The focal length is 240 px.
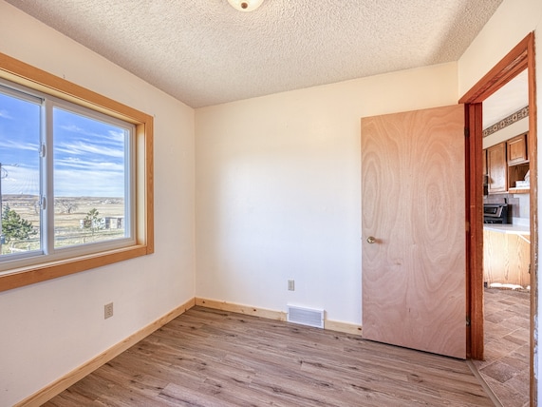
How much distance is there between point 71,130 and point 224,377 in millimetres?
2194

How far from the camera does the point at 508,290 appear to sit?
329 cm

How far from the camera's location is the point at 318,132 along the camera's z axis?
2426mm

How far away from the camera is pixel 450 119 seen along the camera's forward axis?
6.30ft

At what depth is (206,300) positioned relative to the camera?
2888 millimetres

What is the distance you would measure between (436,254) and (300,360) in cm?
141

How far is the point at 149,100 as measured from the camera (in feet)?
7.53

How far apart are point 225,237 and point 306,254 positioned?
99 centimetres

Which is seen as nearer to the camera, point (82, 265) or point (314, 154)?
point (82, 265)

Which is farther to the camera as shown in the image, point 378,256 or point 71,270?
point 378,256

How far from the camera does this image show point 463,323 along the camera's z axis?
192cm

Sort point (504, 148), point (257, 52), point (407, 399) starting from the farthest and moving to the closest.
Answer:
point (504, 148) > point (257, 52) > point (407, 399)

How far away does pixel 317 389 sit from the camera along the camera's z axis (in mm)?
1626

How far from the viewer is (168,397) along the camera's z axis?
154 centimetres

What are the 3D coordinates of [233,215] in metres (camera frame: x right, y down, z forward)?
(-0.44, 0.14, 2.78)

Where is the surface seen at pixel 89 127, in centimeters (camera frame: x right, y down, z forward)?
(-150, -62, 192)

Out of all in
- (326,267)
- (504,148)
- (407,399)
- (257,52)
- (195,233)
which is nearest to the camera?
(407,399)

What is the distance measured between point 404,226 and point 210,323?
6.98ft

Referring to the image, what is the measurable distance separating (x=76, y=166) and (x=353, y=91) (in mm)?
2508

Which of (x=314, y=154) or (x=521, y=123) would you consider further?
(x=521, y=123)

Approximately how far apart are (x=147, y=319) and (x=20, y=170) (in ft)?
5.24

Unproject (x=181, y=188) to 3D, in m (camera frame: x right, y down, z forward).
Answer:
(-1.05, -0.17, 2.74)

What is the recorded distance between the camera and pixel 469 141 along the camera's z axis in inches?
76.7
